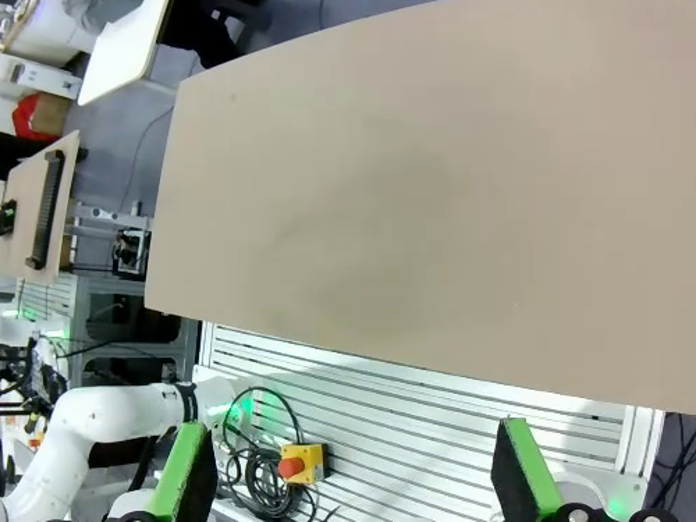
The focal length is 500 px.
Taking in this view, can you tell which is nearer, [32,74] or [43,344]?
[43,344]

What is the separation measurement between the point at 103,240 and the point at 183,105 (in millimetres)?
2622

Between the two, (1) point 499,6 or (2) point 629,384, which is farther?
(1) point 499,6

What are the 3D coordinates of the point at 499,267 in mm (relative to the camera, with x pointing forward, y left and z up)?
(657, -202, -8)

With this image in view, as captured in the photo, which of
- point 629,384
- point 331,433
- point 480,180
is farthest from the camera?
point 331,433

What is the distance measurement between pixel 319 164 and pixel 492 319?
16.34 inches

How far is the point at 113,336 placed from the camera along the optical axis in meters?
2.11

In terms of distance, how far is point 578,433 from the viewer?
2.225 feet

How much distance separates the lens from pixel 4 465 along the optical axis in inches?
93.82

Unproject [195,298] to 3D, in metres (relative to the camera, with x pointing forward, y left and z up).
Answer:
(1.057, 0.328, -0.079)

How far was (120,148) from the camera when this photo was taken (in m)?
3.55

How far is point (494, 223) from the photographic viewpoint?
670 mm

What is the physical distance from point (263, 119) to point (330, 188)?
256mm

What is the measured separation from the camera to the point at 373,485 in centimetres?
88.6

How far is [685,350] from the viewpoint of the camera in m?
0.49

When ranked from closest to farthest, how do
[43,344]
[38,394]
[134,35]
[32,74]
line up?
[134,35] → [43,344] → [38,394] → [32,74]

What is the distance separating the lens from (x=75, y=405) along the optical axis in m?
0.82

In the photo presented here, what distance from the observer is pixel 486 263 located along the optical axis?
66.9cm

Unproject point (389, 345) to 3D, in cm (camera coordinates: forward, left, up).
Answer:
(74.5, -6.1, -12.6)

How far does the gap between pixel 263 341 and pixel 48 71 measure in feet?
14.01

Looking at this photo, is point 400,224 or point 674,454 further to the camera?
point 674,454

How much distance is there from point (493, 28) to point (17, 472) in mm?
2935

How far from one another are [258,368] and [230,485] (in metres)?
0.29
